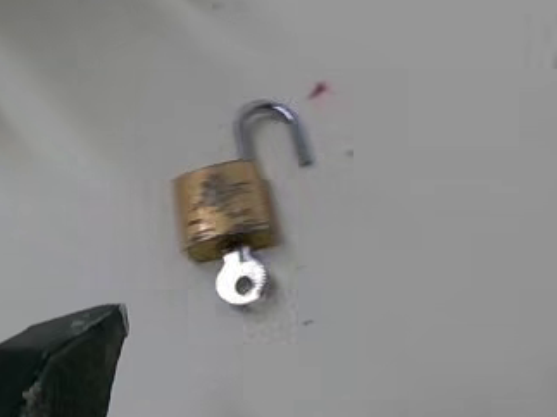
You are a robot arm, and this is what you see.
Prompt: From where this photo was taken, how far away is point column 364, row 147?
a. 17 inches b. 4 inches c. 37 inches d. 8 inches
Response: d

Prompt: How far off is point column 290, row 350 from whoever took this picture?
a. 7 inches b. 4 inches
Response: a

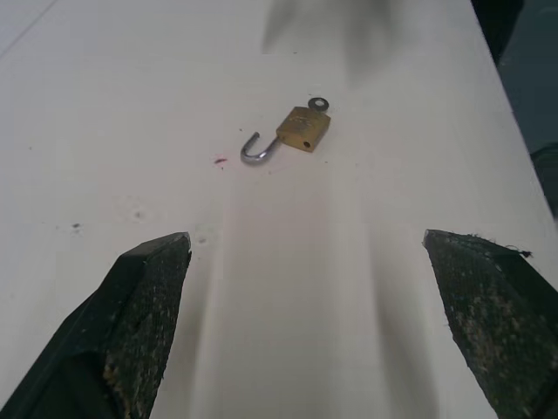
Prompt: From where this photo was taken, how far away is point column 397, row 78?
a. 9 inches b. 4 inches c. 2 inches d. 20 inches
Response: a

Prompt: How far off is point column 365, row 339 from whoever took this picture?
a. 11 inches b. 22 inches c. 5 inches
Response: c

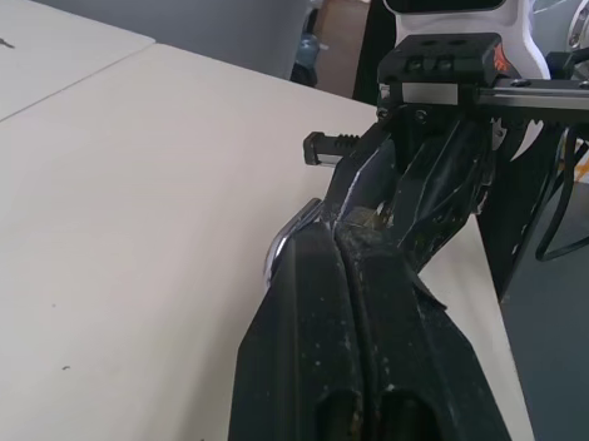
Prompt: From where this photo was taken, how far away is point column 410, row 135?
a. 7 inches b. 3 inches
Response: a

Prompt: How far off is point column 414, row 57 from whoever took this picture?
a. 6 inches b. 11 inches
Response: a

